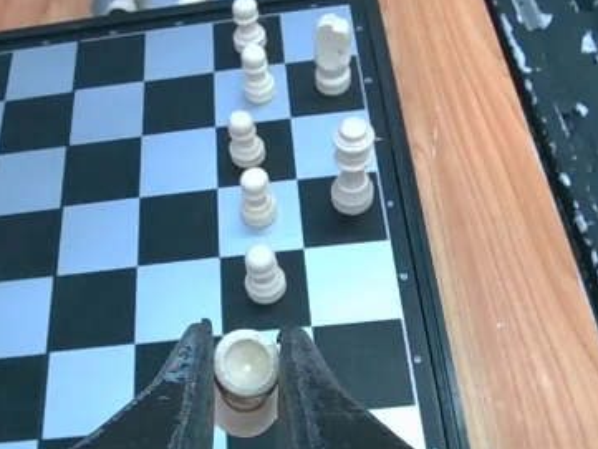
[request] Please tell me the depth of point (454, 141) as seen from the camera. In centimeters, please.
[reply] Approx. 35.1 cm
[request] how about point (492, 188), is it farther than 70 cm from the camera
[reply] No
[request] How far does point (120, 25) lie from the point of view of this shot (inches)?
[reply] Approx. 15.1 in
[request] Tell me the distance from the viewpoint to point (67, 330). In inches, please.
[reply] Approx. 11.3 in
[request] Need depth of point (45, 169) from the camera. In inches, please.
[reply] Approx. 13.1 in
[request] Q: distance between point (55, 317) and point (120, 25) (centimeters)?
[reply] Approx. 17.1 cm
